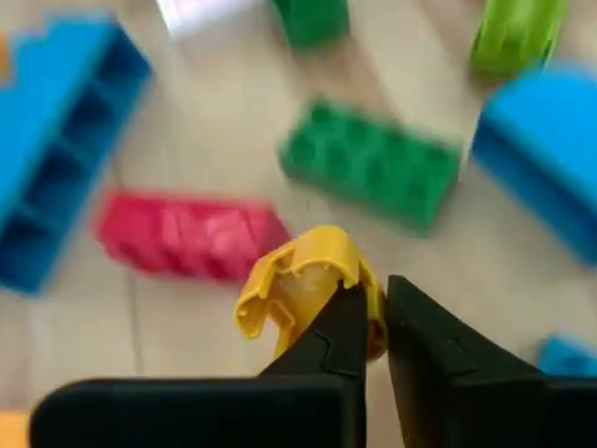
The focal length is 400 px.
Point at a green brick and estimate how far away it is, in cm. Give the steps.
Pixel: (351, 153)
Endpoints: (295, 129), (447, 194)
Size in the image = √((447 - 295)² + (194 - 129)²) = 165 px
Physical size ≈ 6.5 cm
Distance = focal length · physical size / size in the image = 400 · 6.5 / 165 = 15.8 cm
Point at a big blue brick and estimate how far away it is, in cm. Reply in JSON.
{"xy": [19, 176], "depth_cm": 15.6}
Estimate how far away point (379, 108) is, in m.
0.183
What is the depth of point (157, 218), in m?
0.142
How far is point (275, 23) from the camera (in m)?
0.214
